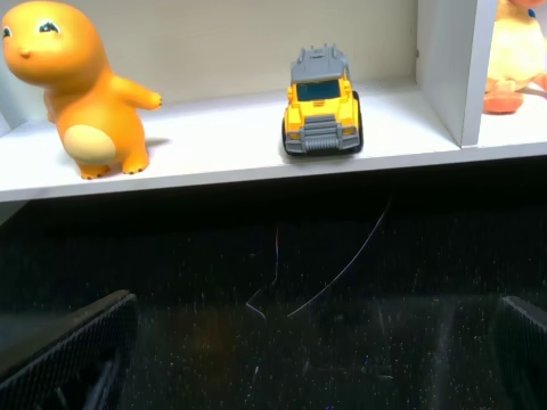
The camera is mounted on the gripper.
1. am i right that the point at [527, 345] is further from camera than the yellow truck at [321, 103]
no
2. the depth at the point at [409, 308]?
277 mm
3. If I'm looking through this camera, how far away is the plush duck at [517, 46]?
298 mm
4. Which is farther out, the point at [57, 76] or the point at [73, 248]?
the point at [73, 248]
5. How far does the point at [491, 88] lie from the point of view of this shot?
305 mm
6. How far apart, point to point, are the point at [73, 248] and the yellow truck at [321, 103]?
325 mm
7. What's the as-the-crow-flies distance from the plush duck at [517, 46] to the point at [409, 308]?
236 mm
